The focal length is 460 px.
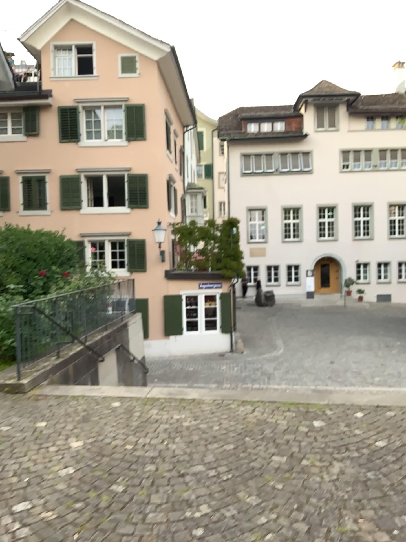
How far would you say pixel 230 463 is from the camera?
3506 millimetres

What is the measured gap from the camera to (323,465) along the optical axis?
11.4 feet

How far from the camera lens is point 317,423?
4.26 meters

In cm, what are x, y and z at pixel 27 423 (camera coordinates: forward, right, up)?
(432, -167, -146)

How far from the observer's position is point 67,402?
4.89 metres

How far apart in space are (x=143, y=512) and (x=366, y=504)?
1421mm

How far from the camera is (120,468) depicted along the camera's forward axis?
3.43 m

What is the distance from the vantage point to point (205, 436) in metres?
4.02

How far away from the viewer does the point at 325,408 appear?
15.2ft

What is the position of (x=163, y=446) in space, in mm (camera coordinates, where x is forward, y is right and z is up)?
(3801, -342, -1477)

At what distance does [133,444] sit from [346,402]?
2.30 metres

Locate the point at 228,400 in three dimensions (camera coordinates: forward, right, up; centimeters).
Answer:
(492, 26, -141)

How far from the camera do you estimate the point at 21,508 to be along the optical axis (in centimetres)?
290

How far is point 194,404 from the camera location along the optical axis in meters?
4.83
